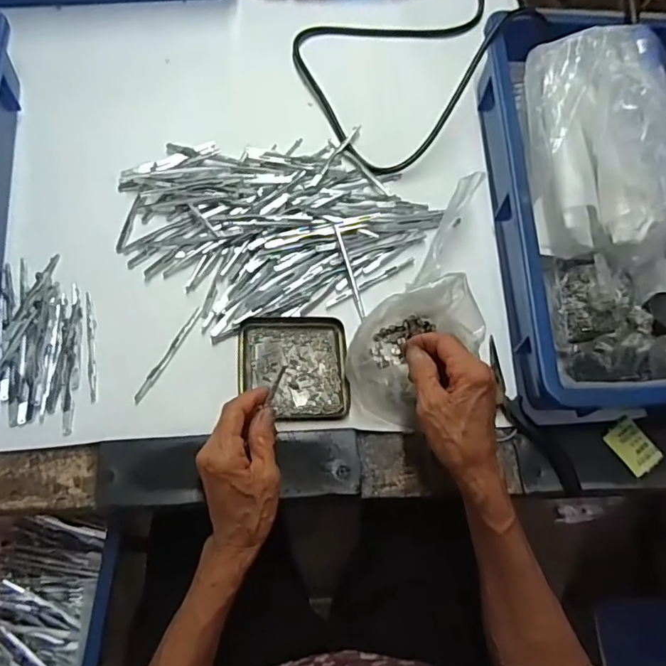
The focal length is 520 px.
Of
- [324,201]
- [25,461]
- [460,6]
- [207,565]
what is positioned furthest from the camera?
[460,6]

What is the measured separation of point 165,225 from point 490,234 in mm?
336

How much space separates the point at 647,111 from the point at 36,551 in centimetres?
71.0

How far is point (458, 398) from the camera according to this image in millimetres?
376

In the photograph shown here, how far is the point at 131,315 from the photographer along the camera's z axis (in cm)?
48.2

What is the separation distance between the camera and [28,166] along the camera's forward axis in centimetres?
53.7

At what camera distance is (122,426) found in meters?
0.426

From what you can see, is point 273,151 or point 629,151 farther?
point 273,151

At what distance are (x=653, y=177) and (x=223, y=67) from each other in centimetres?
46.7

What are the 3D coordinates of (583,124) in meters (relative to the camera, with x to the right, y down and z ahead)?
(0.218, -0.181, 0.492)

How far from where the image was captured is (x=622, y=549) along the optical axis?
3.625 ft

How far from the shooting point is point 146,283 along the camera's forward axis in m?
0.498

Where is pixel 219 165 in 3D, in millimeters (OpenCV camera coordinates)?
(-120, -174, 555)

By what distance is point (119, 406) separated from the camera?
17.20 inches

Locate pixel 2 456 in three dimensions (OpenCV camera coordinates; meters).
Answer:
(-0.279, 0.104, 0.415)

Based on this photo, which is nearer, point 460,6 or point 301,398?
point 301,398

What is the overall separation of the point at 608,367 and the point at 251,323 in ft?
1.010

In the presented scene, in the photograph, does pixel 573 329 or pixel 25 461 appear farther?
pixel 573 329

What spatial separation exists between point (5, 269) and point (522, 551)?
509mm

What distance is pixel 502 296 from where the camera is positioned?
0.541 meters

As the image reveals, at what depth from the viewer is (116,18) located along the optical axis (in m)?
0.650

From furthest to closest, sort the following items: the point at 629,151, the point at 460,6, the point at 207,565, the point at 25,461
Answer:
the point at 460,6, the point at 629,151, the point at 25,461, the point at 207,565

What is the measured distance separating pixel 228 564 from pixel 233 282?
25.8 cm
